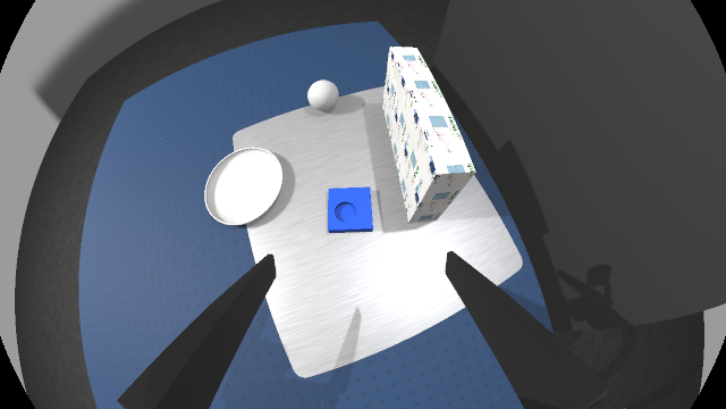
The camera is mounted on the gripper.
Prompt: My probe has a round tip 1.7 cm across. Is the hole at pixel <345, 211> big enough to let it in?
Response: yes

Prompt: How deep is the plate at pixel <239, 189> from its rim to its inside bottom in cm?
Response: 1.1

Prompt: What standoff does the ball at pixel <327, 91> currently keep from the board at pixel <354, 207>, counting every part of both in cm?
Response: 15.7

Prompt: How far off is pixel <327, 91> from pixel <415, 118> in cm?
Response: 19.6

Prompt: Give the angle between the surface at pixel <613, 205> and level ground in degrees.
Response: 90

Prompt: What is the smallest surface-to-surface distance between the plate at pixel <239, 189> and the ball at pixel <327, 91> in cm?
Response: 11.3

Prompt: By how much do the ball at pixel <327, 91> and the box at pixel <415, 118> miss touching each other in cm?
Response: 8.1

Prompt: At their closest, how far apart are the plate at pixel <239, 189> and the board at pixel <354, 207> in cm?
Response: 7.0

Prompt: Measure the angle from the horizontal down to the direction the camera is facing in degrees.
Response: 65

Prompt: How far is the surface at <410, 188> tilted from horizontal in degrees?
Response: 90

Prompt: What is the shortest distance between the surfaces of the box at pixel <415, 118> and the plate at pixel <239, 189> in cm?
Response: 17.5

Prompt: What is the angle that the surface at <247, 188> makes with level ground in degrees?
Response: 0

